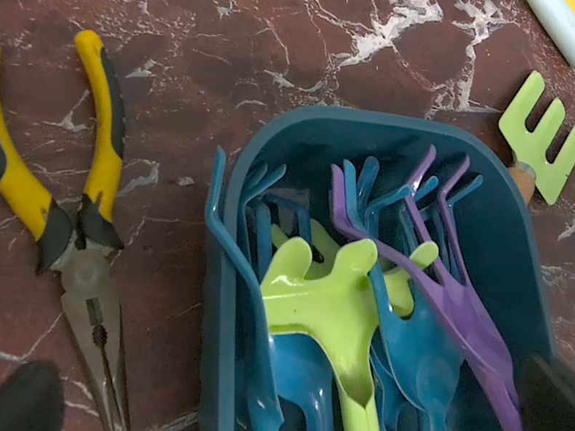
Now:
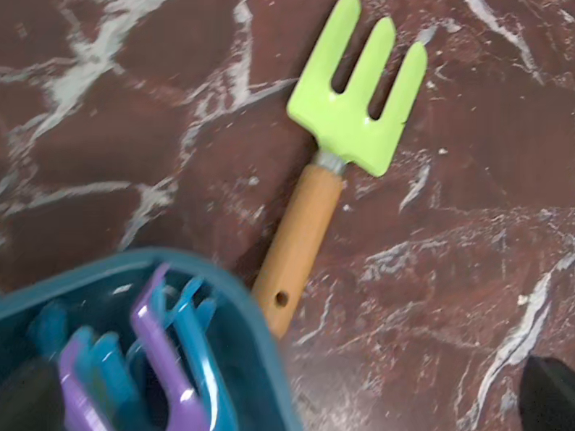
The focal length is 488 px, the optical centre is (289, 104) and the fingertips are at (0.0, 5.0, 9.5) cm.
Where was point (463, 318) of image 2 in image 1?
out of view
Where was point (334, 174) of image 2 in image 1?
[529, 179]
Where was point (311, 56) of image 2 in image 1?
[513, 100]
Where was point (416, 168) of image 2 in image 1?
[570, 215]
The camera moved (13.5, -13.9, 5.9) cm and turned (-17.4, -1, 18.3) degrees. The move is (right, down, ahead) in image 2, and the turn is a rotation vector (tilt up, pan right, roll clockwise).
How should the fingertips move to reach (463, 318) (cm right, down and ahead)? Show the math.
Match in image 1: out of view, so can't triangulate
Estimated depth: about 29.1 cm
Right of the camera: about 10.4 cm
Down from the camera: about 11.9 cm
Offset = (right, down, depth) - fingertips = (10.4, 11.9, 29.1) - (0.0, 5.0, 9.5) = (10.4, 6.9, 19.6) cm
Between the fingers? no
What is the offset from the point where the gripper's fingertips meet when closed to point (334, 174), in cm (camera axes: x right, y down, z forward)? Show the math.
Match in image 1: (529, 179)
Lens distortion: small
With the camera's turn undone = (529, 179) rotated by (17.4, 1, -18.3) degrees = (533, -52)
Disparity in y = -52 - 174 = -226 px
Pixels from centre = -52 - 104 = -156 px
Depth = (focal length * move down - pixels from centre * move ahead) / disparity = (488 * (-13.9) - (-156) * 5.9) / (-226) = (-6783.2 - (-920.4)) / (-226) = -5862.8 / (-226) = 25.9 cm
Right of the camera: about 2.4 cm
Down from the camera: about 3.5 cm
Offset = (right, down, depth) - fingertips = (2.4, 3.5, 25.9) - (0.0, 5.0, 9.5) = (2.4, -1.5, 16.4) cm
Between the fingers? no
